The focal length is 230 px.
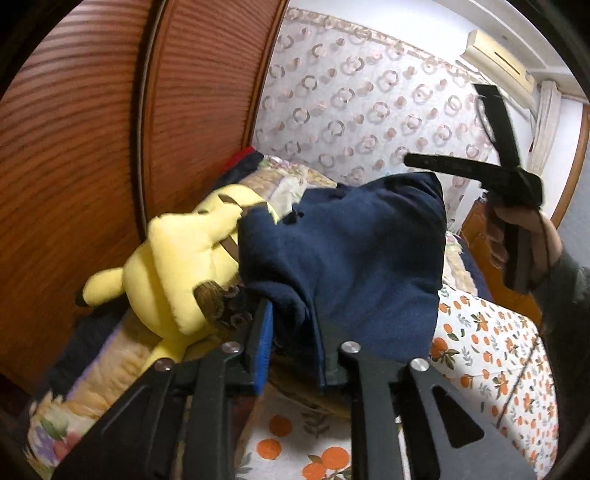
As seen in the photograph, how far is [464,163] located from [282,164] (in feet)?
3.781

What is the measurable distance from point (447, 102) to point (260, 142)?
1.794m

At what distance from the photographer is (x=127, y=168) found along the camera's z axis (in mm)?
441

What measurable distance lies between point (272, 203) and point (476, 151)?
2.001 metres

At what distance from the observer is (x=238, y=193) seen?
47.5 cm

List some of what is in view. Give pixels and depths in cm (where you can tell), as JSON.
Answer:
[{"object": "yellow plush toy", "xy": [173, 266], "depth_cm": 28.2}, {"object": "navy fleece garment", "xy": [350, 251], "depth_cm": 17.1}, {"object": "orange-print sheet", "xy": [498, 351]}]

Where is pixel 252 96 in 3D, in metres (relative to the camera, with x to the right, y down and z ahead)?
(-0.200, -0.712, 0.911)

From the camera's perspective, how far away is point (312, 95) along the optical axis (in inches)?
64.11

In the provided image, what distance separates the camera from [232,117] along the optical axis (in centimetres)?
83.5

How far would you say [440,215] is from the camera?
211 mm

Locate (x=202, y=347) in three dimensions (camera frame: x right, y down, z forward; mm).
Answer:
(-143, 161, 311)

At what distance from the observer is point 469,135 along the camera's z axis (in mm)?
1421

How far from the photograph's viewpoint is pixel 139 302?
0.921 feet

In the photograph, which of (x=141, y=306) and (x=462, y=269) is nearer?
(x=141, y=306)

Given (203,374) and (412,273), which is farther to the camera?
(412,273)

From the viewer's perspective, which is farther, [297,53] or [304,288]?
[297,53]

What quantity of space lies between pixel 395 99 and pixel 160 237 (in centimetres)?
201.5

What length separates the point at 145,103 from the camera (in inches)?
14.52
